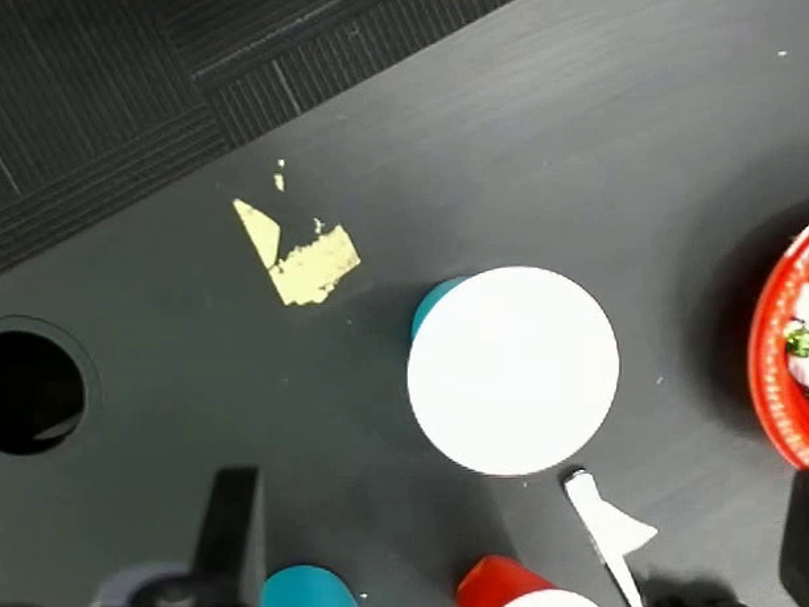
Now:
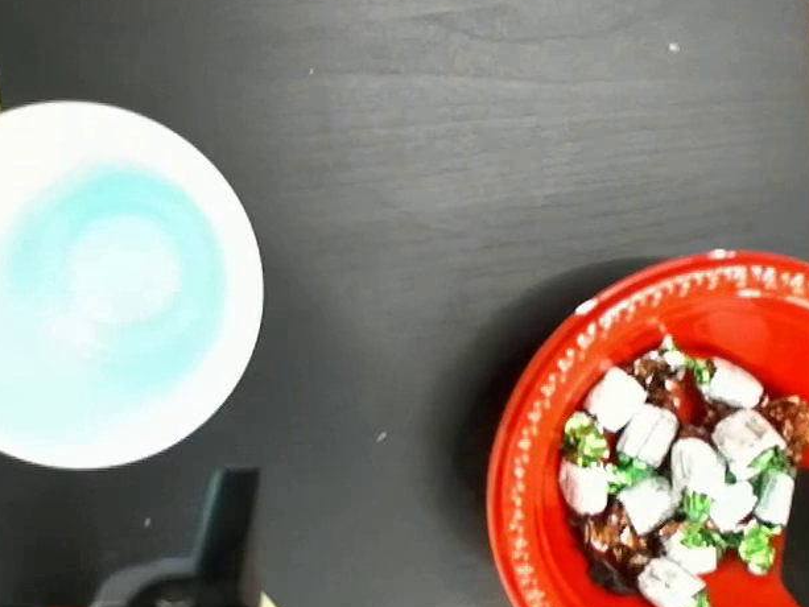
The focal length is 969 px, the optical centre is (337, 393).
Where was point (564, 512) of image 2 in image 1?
[799, 389]
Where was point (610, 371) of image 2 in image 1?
[804, 287]
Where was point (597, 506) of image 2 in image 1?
out of view
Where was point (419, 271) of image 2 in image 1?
[652, 264]
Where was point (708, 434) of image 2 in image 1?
out of view
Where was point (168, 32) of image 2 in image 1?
[448, 172]
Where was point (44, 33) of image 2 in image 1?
[375, 202]
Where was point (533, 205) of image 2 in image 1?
[717, 193]
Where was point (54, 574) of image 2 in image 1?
[474, 534]
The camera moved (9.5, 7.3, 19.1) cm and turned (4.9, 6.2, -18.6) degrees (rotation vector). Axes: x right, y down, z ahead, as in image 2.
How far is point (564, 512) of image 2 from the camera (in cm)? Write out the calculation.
Match in image 1: (799, 389)
Lens distortion: small
With the camera's turn undone = (799, 389) rotated by (-4.9, -6.2, 18.6) degrees = (647, 595)
Disparity in x = 647 - 564 = 83 px
Pixels from centre = 647 - 337 = 310 px
Depth = (focal length * move right - pixels from centre * move ahead) / disparity = (969 * 9.5 - 310 * 19.1) / 83 = (9205.5 - 5921) / 83 = 3284.5 / 83 = 39.6 cm
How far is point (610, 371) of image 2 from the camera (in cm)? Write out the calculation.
Match in image 1: (804, 287)
Lens distortion: small
With the camera's turn undone = (804, 287) rotated by (-4.9, -6.2, 18.6) degrees = (678, 503)
Disparity in y = 503 - 371 = 132 px
Pixels from centre = 503 - 393 = 110 px
Depth = (focal length * move down - pixels from centre * move ahead) / disparity = (969 * 7.3 - 110 * 19.1) / 132 = (7073.7 - 2101) / 132 = 4972.7 / 132 = 37.7 cm
